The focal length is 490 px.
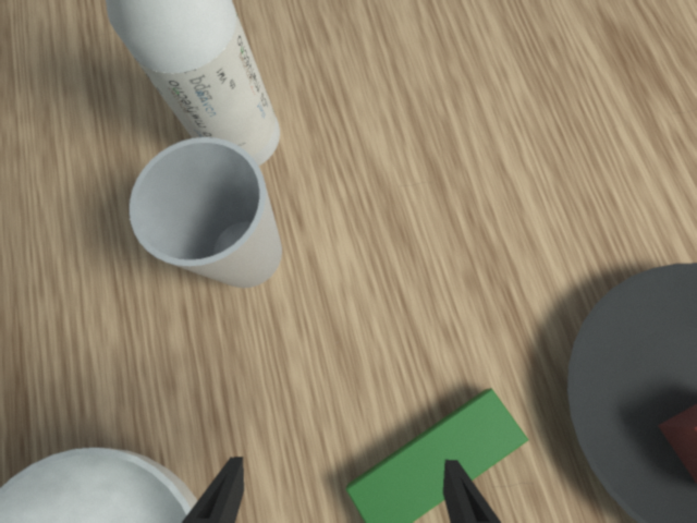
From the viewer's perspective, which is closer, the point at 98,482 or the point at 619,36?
the point at 98,482

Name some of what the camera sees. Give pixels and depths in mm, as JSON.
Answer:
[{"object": "block", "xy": [423, 461], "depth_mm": 262}, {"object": "bottle", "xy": [200, 68], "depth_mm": 241}, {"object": "cup", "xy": [207, 213], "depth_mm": 301}]

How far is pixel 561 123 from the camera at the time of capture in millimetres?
334

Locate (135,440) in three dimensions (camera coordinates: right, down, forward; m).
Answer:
(-0.129, 0.108, 0.295)

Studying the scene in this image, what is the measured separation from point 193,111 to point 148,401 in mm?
176

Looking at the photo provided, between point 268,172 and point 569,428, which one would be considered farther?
point 268,172

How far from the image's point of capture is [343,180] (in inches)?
13.15

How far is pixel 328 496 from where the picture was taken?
0.279 metres

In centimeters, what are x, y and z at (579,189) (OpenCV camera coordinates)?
(15.2, -4.7, 32.0)

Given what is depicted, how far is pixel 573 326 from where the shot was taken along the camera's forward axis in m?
0.295

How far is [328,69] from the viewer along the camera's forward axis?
1.182 feet

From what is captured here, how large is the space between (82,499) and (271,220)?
0.626ft

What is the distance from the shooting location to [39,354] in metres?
0.315

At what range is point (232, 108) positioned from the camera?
277 mm

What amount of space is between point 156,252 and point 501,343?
0.664ft

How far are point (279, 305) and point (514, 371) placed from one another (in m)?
0.150

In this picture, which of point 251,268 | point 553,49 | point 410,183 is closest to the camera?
point 251,268

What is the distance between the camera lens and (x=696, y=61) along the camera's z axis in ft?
1.115
